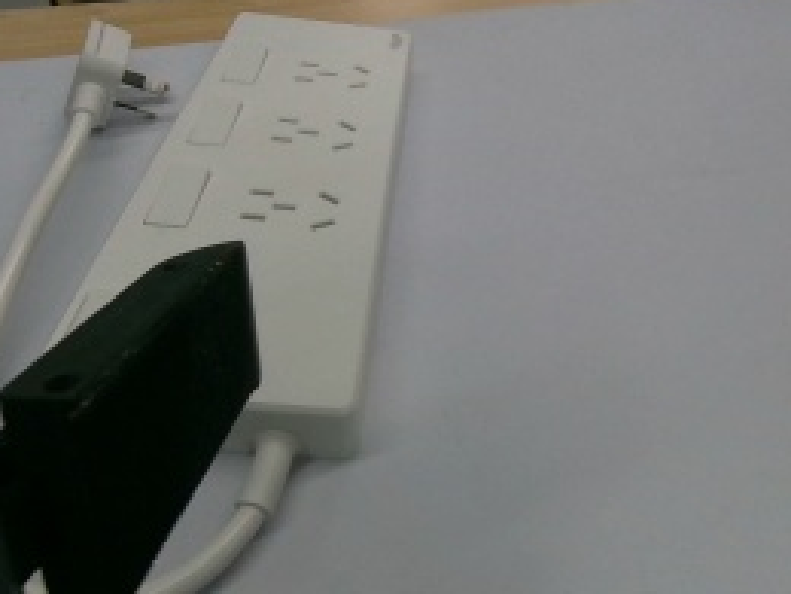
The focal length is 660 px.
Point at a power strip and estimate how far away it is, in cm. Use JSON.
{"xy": [272, 190], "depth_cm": 23.5}
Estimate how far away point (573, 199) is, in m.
0.292
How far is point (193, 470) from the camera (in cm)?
8.0
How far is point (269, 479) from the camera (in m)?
0.174
